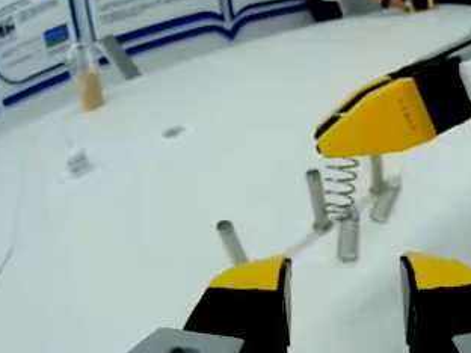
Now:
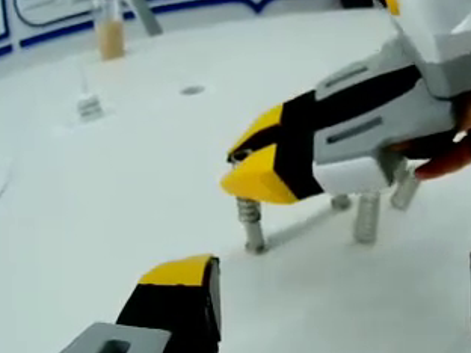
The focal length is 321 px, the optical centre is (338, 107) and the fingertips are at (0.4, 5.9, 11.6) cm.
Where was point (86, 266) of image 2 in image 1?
[100, 314]
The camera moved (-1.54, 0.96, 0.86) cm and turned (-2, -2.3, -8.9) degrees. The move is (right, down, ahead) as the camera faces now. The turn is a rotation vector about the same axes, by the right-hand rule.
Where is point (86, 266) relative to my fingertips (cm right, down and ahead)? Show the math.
Same point in image 1: (100, 314)
Lens distortion: too large to triangulate
Depth by eye ≈ 16.4 cm
Right of the camera ≈ -19.1 cm
Down from the camera ≈ 12.1 cm
Offset = (right, down, depth) − fingertips = (-19.1, 12.1, 16.4) − (0.4, 5.9, 11.6) = (-19.5, 6.2, 4.8) cm
Between the fingers? no
